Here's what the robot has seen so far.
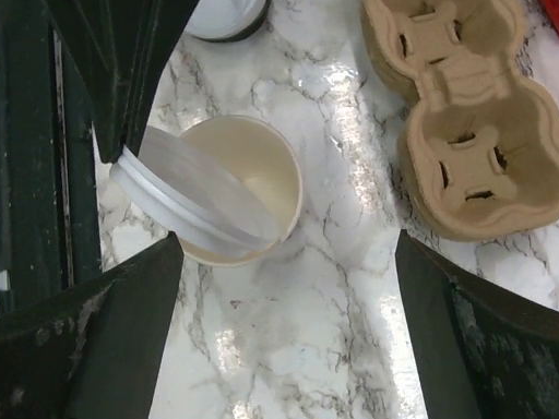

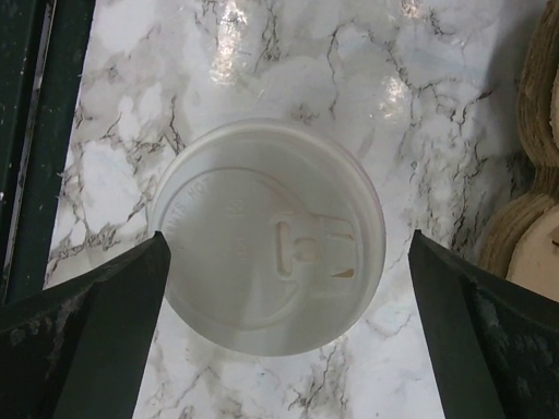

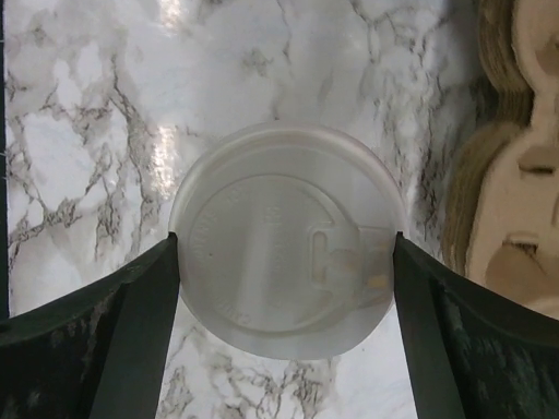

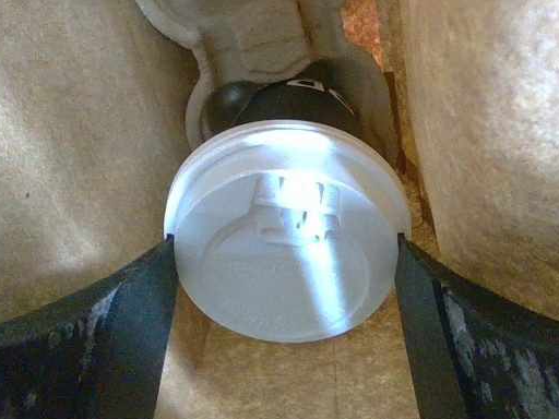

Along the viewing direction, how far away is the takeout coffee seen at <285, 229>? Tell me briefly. Around 143 mm.
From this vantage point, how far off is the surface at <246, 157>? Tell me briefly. It's 139 mm away.
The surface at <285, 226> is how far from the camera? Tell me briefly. It's about 143 mm away.
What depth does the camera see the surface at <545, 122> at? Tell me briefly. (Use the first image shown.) I'd estimate 271 mm.
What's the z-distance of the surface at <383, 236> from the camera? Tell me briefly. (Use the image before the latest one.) Roughly 142 mm.
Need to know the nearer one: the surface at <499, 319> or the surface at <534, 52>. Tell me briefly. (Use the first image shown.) The nearer one is the surface at <499, 319>.
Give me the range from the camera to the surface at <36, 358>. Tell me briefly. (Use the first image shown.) Roughly 75 mm.
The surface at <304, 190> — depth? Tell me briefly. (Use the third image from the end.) 144 mm or so.
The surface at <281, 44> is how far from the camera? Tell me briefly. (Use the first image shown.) The surface at <281, 44> sits about 376 mm away.
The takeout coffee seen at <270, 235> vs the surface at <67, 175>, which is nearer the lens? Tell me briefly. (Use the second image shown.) It's the takeout coffee seen at <270, 235>.
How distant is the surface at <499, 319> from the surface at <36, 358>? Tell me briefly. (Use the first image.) Roughly 82 mm.
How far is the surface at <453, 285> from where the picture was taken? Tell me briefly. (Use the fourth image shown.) 98 mm, roughly.
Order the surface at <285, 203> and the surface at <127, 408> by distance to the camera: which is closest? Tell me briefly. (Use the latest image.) Pretty sure it's the surface at <127, 408>.
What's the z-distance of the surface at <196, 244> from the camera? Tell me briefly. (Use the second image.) The depth is 154 mm.
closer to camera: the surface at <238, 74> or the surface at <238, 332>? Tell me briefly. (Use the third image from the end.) The surface at <238, 332> is in front.
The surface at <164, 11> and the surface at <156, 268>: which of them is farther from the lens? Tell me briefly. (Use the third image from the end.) The farther one is the surface at <164, 11>.
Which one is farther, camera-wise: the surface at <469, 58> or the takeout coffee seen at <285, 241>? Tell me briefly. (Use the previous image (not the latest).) I'd go with the surface at <469, 58>.
